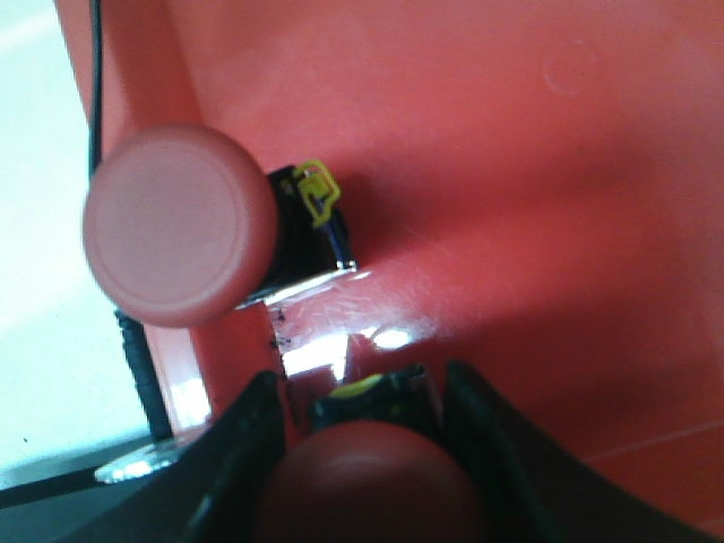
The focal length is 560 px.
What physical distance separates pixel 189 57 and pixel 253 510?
0.152 metres

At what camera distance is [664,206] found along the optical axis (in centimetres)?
16.2

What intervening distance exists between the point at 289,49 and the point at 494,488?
0.150 metres

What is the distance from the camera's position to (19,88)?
202 mm

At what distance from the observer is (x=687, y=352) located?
0.158 metres

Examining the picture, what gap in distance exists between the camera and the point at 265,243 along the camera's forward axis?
10.2cm

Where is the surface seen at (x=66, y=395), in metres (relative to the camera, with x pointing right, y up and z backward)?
(-0.100, -0.047, -0.191)

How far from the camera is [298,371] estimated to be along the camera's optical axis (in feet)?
0.573

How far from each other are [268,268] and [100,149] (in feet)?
0.262

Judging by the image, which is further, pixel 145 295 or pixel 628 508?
pixel 145 295

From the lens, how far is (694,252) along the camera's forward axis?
0.160m

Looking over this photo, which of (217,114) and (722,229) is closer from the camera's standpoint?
(722,229)

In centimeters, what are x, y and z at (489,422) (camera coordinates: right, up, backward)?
(2.0, -2.6, -8.8)

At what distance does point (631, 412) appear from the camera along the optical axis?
16.0cm

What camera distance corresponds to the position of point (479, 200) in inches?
6.74

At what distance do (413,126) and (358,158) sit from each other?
2.0cm

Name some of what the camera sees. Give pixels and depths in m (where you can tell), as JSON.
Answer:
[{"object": "red button", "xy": [369, 487], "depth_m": 0.091}, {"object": "red tray", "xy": [542, 170], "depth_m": 0.169}, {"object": "dark cable", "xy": [96, 67]}, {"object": "yellow clip", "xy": [316, 192], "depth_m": 0.139}]
